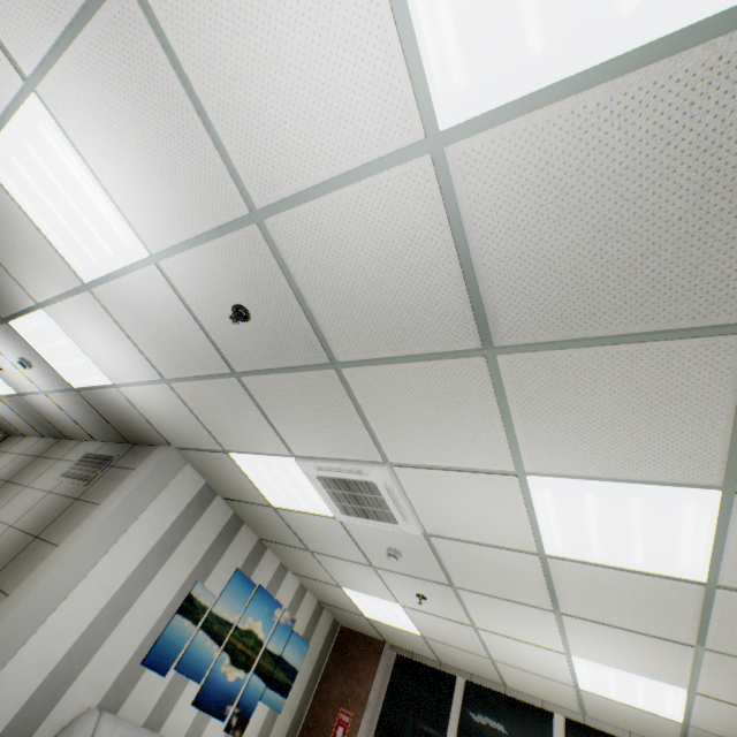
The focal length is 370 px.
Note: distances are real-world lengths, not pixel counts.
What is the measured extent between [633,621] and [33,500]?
6.81 meters

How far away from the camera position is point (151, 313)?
289 centimetres

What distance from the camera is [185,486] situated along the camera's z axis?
462 cm

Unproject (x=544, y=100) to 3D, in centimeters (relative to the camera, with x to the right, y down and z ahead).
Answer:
(59, -90, 124)

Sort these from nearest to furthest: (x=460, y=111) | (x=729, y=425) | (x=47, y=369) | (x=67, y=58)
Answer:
(x=460, y=111), (x=729, y=425), (x=67, y=58), (x=47, y=369)

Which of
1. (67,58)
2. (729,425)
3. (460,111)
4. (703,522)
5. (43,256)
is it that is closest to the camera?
(460,111)

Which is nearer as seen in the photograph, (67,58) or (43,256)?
(67,58)

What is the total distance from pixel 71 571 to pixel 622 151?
203 inches

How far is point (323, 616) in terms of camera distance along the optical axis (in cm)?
661

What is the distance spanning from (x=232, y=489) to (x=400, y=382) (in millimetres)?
3361

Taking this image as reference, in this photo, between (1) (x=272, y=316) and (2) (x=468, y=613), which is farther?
(2) (x=468, y=613)

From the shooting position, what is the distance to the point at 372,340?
2184 mm

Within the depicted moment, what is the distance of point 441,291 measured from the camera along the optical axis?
181cm

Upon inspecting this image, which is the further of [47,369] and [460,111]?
[47,369]

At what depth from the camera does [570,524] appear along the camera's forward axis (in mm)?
2555

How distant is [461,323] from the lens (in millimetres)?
1882

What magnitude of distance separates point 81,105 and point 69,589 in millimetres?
4086

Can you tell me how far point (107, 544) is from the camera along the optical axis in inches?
151

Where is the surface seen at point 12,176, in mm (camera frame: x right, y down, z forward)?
(-2414, -1299, 2496)

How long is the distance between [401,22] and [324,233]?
850 millimetres

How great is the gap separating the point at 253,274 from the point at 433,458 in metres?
1.75

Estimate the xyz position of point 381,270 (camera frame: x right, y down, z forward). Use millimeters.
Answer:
(67, -498, 1864)

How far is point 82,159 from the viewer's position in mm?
2180
